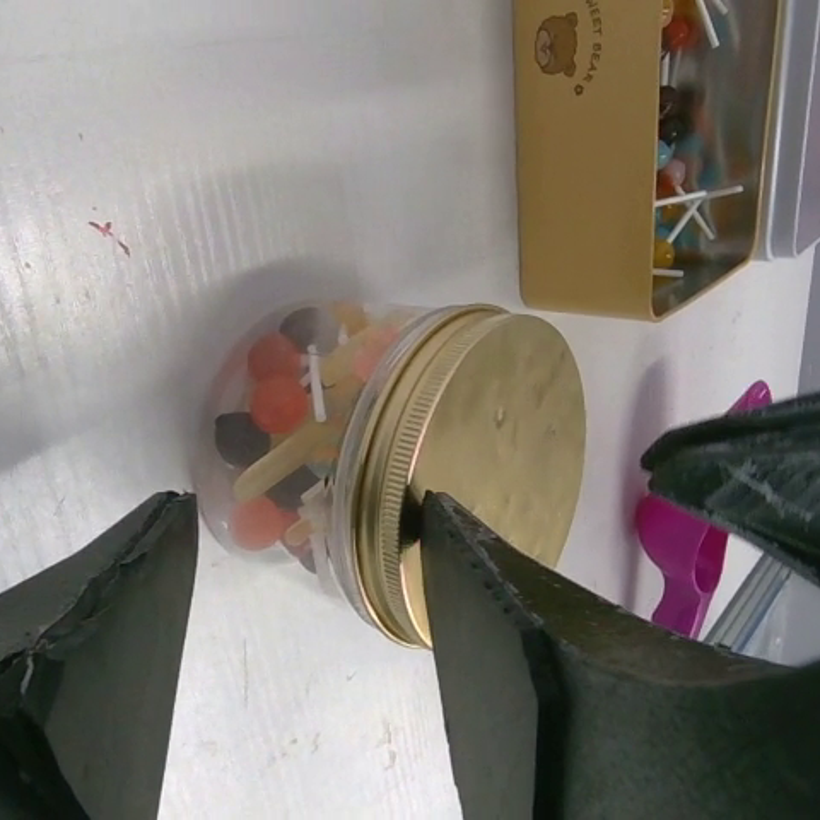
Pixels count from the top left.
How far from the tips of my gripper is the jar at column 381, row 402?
Straight-line range from the fingertips to the jar at column 381, row 402: 1.0 in.

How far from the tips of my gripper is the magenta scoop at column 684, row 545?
Straight-line range from the fingertips to the magenta scoop at column 684, row 545: 12.4 in.

